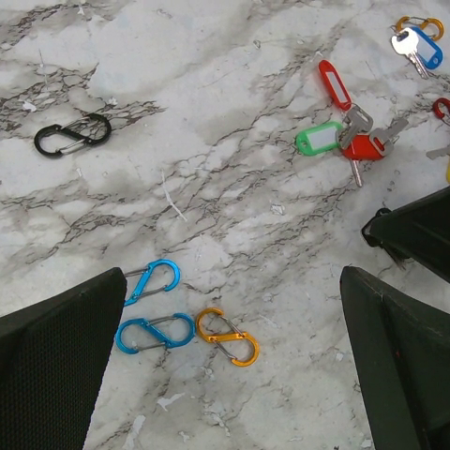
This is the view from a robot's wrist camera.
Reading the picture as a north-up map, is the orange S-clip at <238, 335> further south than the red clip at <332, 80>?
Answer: Yes.
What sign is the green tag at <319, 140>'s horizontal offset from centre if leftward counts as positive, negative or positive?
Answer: Negative.
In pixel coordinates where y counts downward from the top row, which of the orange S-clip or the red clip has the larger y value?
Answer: The orange S-clip.
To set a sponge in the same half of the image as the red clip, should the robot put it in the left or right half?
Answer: Right.
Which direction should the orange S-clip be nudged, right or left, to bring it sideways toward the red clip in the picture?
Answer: Right.
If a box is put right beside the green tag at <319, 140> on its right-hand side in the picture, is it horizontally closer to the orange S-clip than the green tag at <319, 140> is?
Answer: No.
